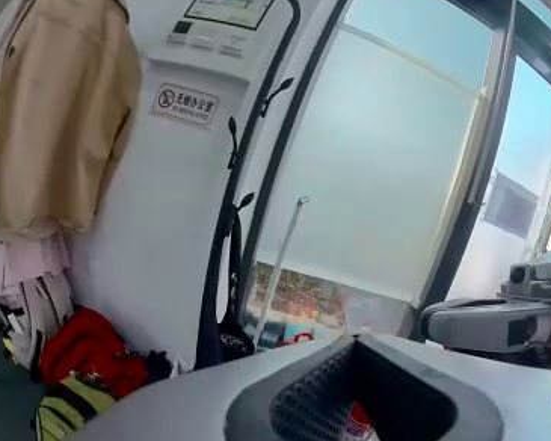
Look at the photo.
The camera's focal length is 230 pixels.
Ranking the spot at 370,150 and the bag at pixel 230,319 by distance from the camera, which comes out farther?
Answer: The spot at 370,150 lies farther out.
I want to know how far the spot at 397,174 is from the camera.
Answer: 100.1 cm or so.
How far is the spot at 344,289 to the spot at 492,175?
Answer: About 108.3 cm apart.
